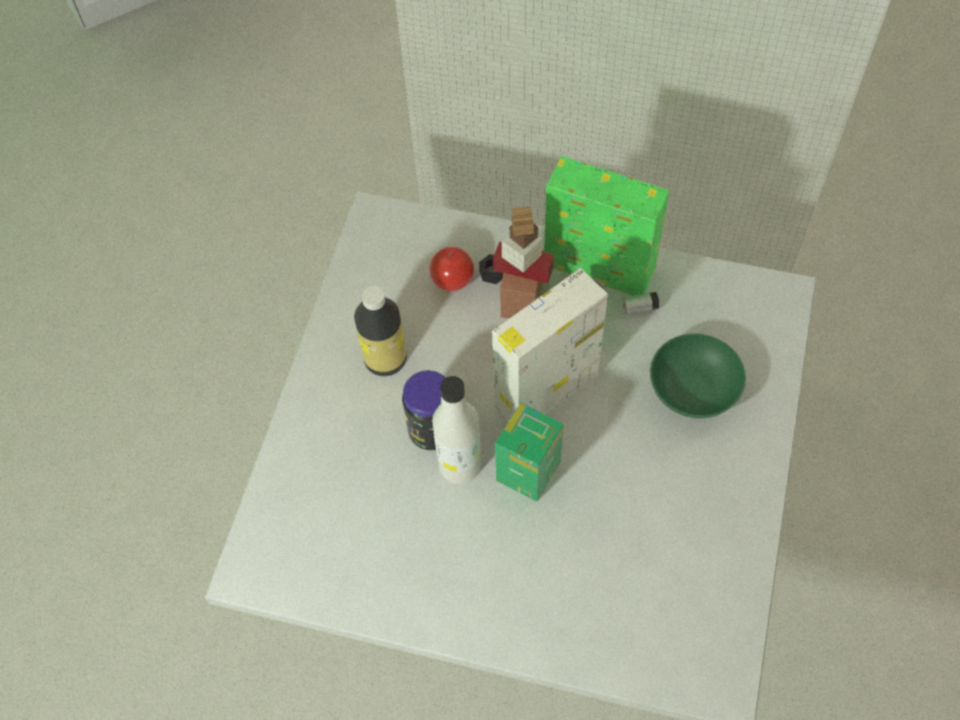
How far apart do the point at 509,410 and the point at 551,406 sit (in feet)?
0.24

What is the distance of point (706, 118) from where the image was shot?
1.99 metres

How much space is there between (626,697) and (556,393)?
421mm

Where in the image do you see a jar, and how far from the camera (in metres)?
[422, 406], 1.575 metres

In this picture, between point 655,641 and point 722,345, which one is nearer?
point 655,641

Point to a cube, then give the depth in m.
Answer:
(521, 254), 1.646 m

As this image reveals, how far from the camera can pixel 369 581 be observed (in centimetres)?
158.3

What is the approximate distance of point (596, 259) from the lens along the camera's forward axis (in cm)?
175.0

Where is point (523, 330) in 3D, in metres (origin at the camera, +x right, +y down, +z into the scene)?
(0.055, -0.037, 1.511)

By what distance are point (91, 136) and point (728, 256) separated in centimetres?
164.2

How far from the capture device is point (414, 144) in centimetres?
224.6

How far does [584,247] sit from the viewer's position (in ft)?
5.70

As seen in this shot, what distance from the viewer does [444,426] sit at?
1.52 metres

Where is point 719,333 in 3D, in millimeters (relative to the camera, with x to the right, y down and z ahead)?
(353, -39, 1755)

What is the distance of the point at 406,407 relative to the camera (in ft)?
5.23

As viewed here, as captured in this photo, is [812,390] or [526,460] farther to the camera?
[812,390]

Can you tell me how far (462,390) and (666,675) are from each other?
44.9 cm

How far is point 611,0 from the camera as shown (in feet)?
5.96

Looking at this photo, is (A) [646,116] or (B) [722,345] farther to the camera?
(A) [646,116]
